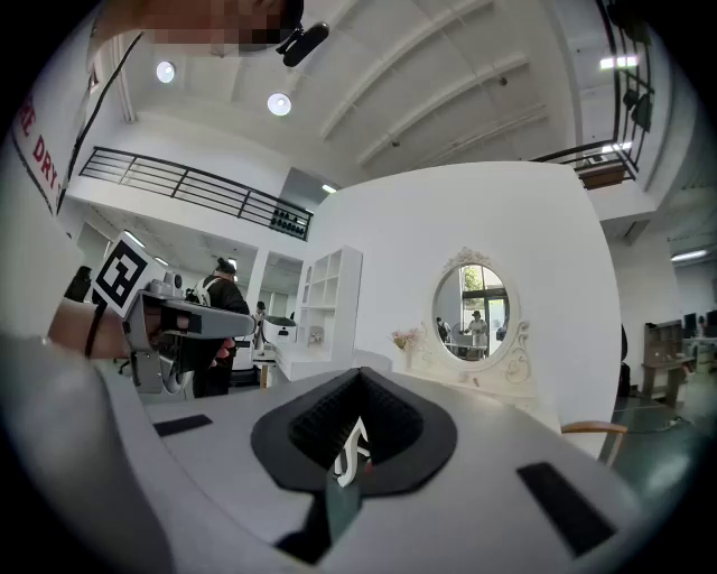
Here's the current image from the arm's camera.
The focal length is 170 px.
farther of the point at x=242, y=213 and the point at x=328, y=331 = The point at x=242, y=213.
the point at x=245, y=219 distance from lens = 10 ft.
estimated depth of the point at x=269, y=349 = 7 ft.
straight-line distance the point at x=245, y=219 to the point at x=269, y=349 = 9 ft.
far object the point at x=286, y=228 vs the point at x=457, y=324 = The point at x=286, y=228.
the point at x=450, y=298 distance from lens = 3 ft.
